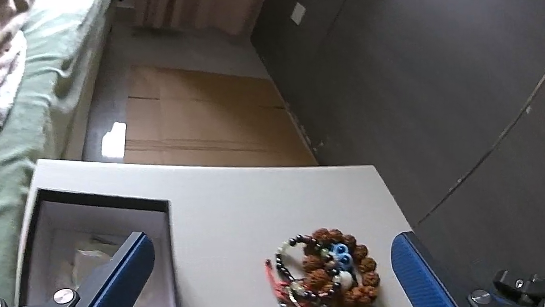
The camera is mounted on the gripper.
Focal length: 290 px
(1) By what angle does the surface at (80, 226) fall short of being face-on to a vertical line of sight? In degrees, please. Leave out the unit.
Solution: 90
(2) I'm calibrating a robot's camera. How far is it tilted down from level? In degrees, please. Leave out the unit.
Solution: 40
